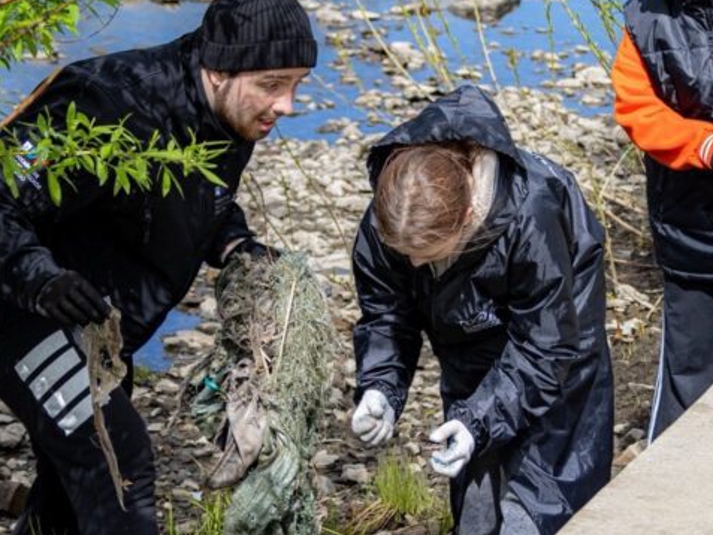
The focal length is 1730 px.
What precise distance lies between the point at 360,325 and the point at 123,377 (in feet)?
1.69

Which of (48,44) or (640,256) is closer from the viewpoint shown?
(48,44)

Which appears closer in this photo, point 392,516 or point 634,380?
point 392,516

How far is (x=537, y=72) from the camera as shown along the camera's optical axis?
11.2 meters

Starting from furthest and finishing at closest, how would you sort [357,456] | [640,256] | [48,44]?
[640,256] → [357,456] → [48,44]

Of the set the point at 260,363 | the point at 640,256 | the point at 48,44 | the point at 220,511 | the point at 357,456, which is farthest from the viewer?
the point at 640,256

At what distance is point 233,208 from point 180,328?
3369mm

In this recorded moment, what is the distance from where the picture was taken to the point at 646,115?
4337mm

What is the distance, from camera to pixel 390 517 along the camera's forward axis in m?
5.18

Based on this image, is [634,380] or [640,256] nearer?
[634,380]

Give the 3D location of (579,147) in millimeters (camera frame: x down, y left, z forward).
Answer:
(-508, -941, 7281)

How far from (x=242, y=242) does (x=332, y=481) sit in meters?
1.81

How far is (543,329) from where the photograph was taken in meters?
3.47

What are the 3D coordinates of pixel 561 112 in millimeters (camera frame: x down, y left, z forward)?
(-806, -1067, 8986)

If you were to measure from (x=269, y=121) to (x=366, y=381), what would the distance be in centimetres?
59

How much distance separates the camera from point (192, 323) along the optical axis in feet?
24.2

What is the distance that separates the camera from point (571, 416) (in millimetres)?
3694

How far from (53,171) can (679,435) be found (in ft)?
4.93

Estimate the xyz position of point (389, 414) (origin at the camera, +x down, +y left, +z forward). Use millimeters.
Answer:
(306, -68, 3592)

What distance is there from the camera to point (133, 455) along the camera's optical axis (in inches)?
138

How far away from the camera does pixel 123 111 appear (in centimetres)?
343

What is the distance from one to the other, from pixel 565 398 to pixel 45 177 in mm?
1168

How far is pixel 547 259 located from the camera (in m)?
3.44
